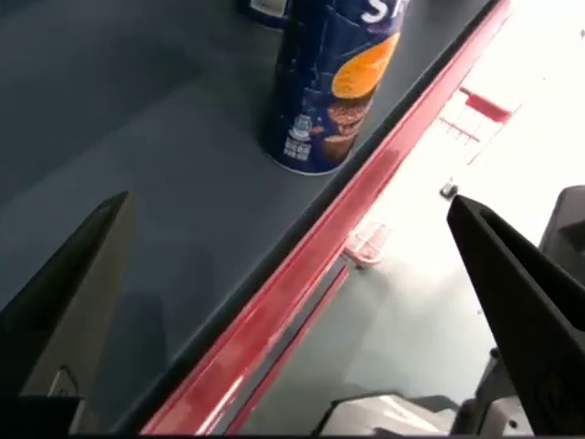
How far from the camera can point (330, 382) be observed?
1076 mm

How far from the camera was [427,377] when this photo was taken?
3.856 ft

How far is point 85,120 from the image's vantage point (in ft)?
0.844

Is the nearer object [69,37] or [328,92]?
[328,92]

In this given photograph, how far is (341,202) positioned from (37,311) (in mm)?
217

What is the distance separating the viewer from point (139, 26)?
1.040ft

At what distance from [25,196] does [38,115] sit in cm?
6.4

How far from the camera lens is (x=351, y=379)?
1099mm

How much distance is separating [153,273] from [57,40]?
0.210m

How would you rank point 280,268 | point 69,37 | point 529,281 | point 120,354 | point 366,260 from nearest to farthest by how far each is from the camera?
1. point 529,281
2. point 120,354
3. point 280,268
4. point 69,37
5. point 366,260

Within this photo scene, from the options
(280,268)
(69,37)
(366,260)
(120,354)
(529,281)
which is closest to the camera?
(529,281)

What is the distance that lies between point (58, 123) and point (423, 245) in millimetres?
1339

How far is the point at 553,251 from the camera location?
51.3 cm

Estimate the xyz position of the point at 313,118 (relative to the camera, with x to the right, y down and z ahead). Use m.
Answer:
(0.011, -0.058, 0.238)

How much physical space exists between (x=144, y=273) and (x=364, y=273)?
112.8 cm

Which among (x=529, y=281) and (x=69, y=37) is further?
(x=69, y=37)

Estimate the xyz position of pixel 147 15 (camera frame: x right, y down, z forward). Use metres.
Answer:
(-0.120, -0.168, 0.327)

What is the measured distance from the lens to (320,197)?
0.270 meters

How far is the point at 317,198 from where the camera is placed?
0.876 ft

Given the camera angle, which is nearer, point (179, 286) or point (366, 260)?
point (179, 286)

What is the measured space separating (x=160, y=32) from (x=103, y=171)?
0.143 m

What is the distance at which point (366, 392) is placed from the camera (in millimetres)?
1095

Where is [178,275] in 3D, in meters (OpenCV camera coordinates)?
(-0.062, 0.030, 0.213)
